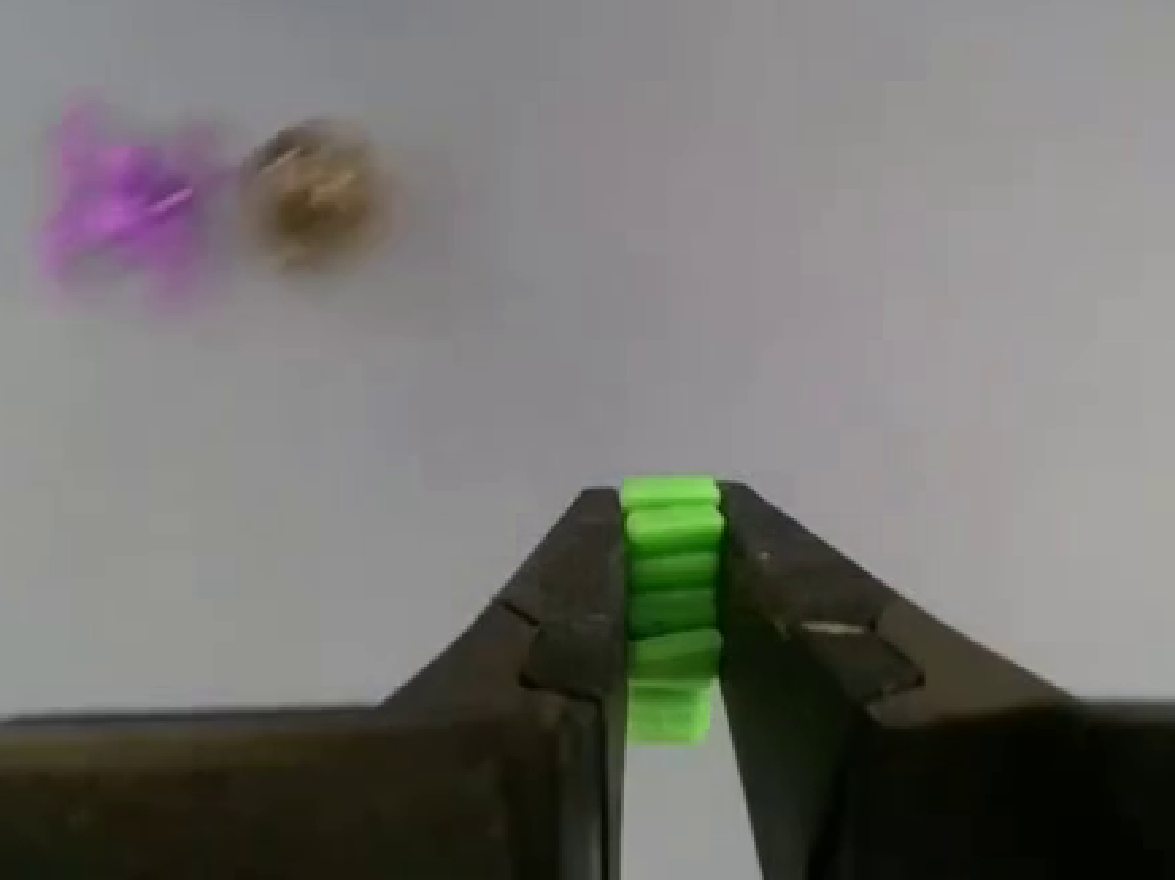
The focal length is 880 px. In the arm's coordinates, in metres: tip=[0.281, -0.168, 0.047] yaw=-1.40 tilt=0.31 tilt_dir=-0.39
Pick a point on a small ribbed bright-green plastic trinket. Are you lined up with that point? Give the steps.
Small ribbed bright-green plastic trinket: at (665, 606)
Spot straight below the gripper: (660, 543)
Offset right in the picture ≈ -0.002 m
Offset up in the picture ≈ -0.003 m
Picture right, in the arm's axes = (cos(yaw), sin(yaw)) = (cos(-1.40), sin(-1.40)) = (0.170, -0.985)
Picture up, in the arm's axes = (-sin(yaw), cos(yaw)) = (0.985, 0.170)
Move = offset right × picture right + offset up × picture up = -0.002 × (0.170, -0.985) + (-0.003) × (0.985, 0.170) = (-0.003, 0.001) m
Goal = tip + move = (0.281, -0.168) + (-0.003, 0.001) = (0.278, -0.167) m
Distance to move = √((-0.003)² + 0.001²) = 0.003 m
Lined up (within 0.02 m)? 0.003 < 0.02, so yes
